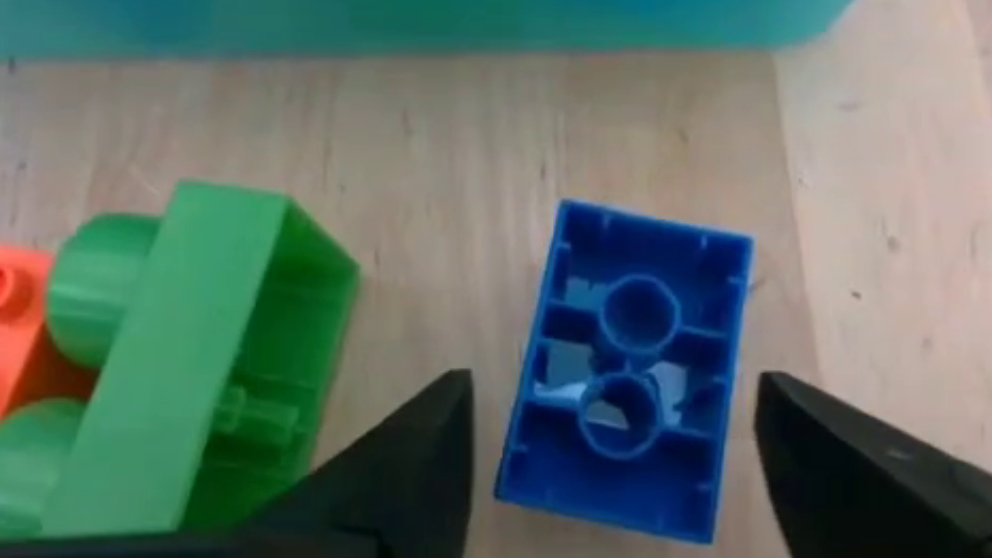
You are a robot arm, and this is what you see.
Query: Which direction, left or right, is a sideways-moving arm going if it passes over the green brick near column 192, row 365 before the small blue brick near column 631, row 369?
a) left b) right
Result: b)
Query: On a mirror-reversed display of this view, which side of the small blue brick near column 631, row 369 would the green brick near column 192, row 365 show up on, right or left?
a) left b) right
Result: b)
